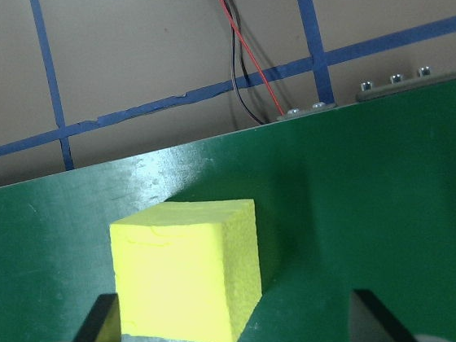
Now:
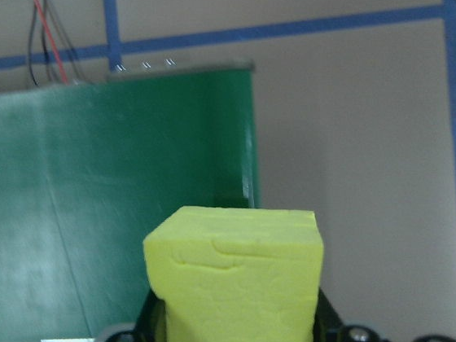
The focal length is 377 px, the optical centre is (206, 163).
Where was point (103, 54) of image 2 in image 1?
[307, 67]
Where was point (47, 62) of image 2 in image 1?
[249, 85]
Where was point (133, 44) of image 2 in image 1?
[339, 52]
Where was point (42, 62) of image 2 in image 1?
[244, 86]
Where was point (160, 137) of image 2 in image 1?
[429, 151]
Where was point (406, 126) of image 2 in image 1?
out of view
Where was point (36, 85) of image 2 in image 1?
[240, 110]
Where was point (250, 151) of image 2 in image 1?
out of view
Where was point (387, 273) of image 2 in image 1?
out of view
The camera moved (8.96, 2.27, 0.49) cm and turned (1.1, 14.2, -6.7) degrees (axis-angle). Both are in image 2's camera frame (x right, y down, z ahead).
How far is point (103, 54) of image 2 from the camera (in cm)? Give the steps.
Same point in image 1: (307, 67)
Lens distortion: small
Corrected for the turn = (307, 67) rotated by (-1.1, -14.2, 6.7) degrees = (221, 85)
Disparity in x = 221 - 103 = 118 px
Pixels from centre = 221 - 206 = 15 px
Depth = (focal length * move right - pixels from centre * move ahead) / disparity = (377 * 8.96 - 15 * 0.49) / 118 = (3377.92 - 7.35) / 118 = 3370.57 / 118 = 28.6 cm
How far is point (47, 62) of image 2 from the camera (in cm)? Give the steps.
Same point in image 1: (249, 85)
Lens distortion: small
Corrected for the turn = (249, 85) rotated by (-1.1, -14.2, 6.7) degrees = (164, 93)
Disparity in x = 164 - 47 = 117 px
Pixels from centre = 164 - 206 = -42 px
Depth = (focal length * move right - pixels from centre * move ahead) / disparity = (377 * 8.96 - (-42) * 0.49) / 117 = (3377.92 - (-20.58)) / 117 = 3398.5 / 117 = 29.0 cm
